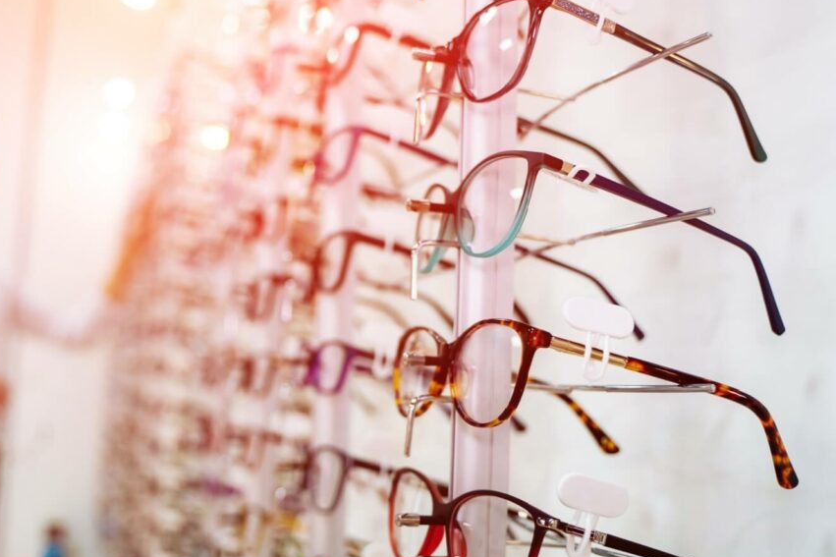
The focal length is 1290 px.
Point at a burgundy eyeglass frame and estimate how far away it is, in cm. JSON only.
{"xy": [584, 15], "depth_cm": 48.3}
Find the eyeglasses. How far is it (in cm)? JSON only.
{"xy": [507, 389], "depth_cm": 51.4}
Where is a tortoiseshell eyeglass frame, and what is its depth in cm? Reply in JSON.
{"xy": [568, 347], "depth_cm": 46.8}
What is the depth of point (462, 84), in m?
0.521
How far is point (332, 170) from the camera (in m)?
0.699
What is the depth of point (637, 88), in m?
0.601
